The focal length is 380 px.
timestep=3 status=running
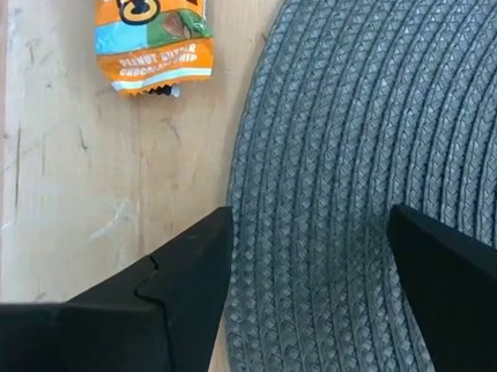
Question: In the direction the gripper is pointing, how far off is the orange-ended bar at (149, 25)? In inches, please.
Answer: roughly 0.8 in

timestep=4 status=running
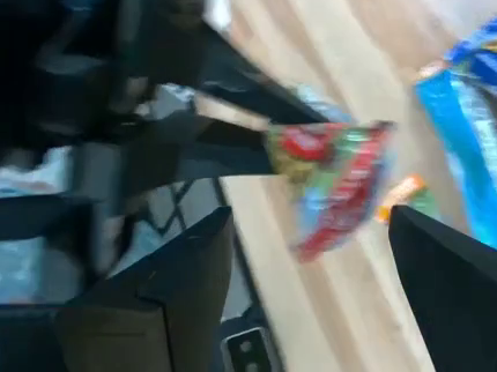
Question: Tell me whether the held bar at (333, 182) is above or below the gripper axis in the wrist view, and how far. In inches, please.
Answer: up: 0.3 in

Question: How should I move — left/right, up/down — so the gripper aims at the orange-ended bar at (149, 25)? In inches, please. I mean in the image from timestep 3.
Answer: left: 2.0 in, up: 2.1 in

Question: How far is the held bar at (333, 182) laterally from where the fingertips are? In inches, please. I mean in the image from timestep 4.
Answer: right: 0.2 in

